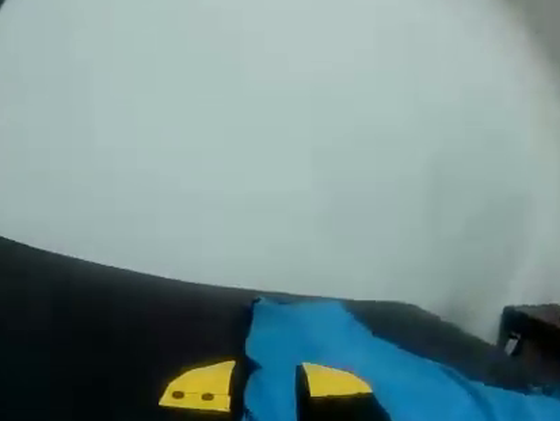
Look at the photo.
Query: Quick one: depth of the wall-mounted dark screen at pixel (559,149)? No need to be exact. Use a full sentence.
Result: This image doesn't seem to have a wall-mounted dark screen in it.
Query: What is the depth value of point (250,38)? No need to be exact. Tell me briefly.
Result: I'd estimate 508 millimeters.
Query: How do the blue cloth at pixel (444,405) and point (64,57) compare, which is closer to the camera? Tell me briefly.
Result: It's the blue cloth at pixel (444,405).
